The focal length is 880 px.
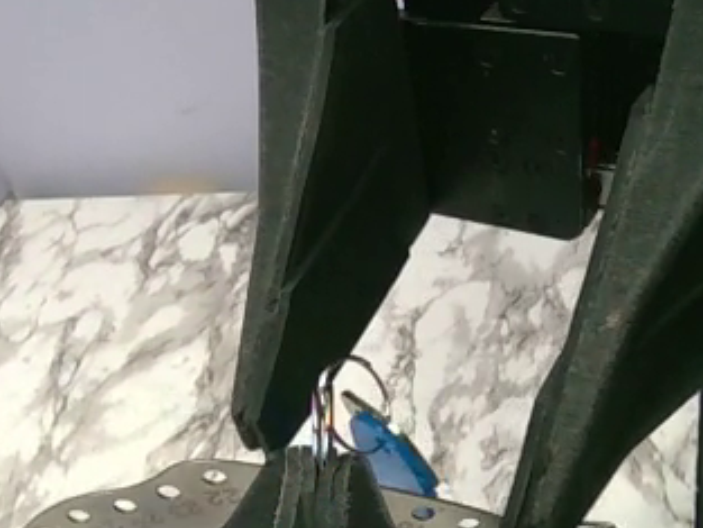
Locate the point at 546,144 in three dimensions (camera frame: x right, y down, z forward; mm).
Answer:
(40, -24, 184)

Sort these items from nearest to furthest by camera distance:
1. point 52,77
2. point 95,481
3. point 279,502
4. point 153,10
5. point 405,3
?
point 279,502 < point 405,3 < point 95,481 < point 153,10 < point 52,77

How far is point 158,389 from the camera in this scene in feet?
2.232

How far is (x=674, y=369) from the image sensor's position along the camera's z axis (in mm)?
155

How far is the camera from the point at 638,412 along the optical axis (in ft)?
0.482

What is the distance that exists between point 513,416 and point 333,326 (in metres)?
0.423

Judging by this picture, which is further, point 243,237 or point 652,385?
point 243,237

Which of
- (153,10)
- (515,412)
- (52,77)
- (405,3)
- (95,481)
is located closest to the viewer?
(405,3)

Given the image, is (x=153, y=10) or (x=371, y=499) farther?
(x=153, y=10)

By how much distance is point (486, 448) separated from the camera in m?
0.562

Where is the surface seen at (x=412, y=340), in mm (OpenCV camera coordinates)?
(45, 58, 652)

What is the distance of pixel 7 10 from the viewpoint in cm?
82.9

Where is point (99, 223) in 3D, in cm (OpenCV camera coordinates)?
(-24.8, -3.8, 88.1)

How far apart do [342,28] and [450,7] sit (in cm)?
2.9

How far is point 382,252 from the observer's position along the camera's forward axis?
191mm

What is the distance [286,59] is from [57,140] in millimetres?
815

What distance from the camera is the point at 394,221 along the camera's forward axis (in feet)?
0.637

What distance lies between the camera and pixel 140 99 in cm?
86.0

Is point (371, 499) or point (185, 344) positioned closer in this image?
point (371, 499)

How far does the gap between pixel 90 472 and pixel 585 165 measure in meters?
0.535

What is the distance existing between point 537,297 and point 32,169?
22.88 inches

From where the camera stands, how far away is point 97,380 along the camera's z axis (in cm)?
70.6

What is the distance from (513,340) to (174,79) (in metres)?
0.412
